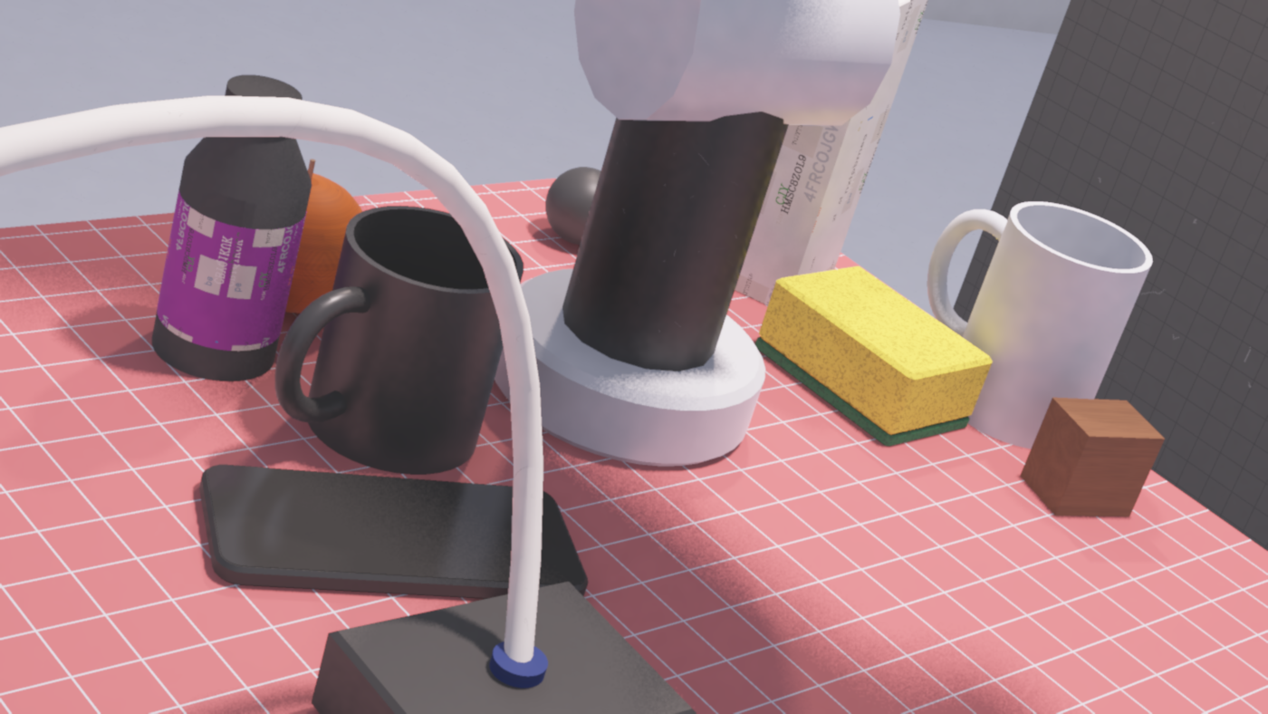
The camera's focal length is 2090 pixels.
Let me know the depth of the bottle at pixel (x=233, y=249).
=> The distance between the lens and the bottle at pixel (x=233, y=249) is 83.3 cm.
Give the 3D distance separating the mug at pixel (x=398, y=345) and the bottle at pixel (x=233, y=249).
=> The mug at pixel (x=398, y=345) and the bottle at pixel (x=233, y=249) are 8.2 cm apart.
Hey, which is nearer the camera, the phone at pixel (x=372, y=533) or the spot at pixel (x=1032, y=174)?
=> Measured from the camera, the closer of the phone at pixel (x=372, y=533) and the spot at pixel (x=1032, y=174) is the phone at pixel (x=372, y=533).
